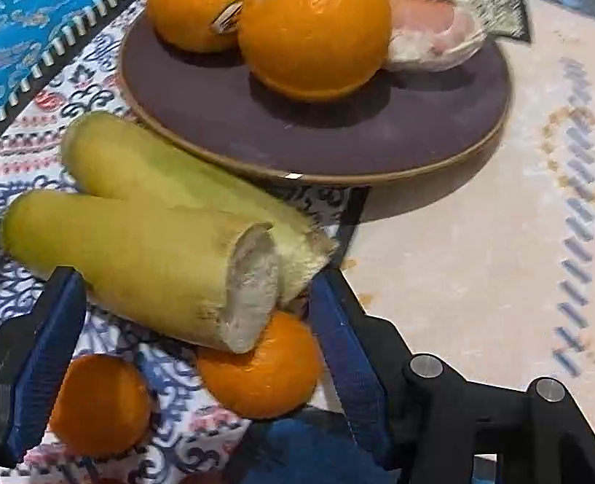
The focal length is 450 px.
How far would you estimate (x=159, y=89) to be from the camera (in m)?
0.18

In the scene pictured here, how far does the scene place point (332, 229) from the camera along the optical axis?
0.17m

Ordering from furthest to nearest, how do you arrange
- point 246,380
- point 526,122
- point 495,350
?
point 526,122, point 495,350, point 246,380

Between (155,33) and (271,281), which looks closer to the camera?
(271,281)

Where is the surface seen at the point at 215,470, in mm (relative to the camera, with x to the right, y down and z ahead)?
(-21, 71, 125)

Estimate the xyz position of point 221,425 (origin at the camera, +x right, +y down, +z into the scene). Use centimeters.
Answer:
(-2.2, 5.9, 13.5)

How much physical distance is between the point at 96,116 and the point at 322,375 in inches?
5.03

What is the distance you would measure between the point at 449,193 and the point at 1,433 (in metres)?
0.17

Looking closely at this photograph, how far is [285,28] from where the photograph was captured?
14.9 centimetres

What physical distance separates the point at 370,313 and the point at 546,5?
10.14 inches

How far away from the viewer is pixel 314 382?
0.13m

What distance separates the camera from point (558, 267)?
165 mm

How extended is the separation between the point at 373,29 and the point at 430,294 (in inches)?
3.83

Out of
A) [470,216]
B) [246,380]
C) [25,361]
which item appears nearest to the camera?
[25,361]

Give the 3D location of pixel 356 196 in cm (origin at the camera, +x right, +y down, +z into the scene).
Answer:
(2.3, -1.7, 17.5)

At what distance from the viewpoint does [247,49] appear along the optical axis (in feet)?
0.54

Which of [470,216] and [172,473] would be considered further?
[470,216]

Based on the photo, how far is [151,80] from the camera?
7.28 inches

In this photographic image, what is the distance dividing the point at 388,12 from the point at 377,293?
10.4 cm

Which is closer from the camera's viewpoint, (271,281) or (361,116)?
(271,281)

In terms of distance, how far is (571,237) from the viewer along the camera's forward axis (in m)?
0.17

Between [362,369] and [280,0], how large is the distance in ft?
0.42

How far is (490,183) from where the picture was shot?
18.1 cm
